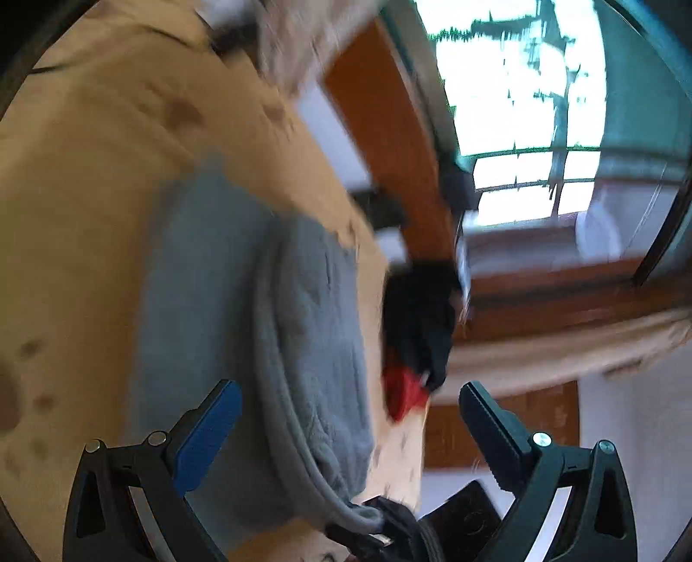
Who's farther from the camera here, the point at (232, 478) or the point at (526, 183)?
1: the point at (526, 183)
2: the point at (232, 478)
1
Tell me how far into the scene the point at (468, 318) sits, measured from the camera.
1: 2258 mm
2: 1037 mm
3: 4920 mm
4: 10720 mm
2
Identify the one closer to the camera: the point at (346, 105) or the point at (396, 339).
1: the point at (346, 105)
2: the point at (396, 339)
1
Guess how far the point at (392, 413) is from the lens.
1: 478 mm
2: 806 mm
1
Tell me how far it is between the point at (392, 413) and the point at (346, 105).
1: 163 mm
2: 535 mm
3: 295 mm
2
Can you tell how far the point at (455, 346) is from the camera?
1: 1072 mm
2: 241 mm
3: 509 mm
1
